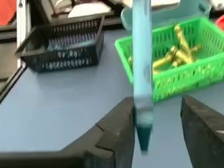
In 3D, how far are the fingertips from the teal-blue crayon located at (141,52)?
Roughly 0.030 metres.
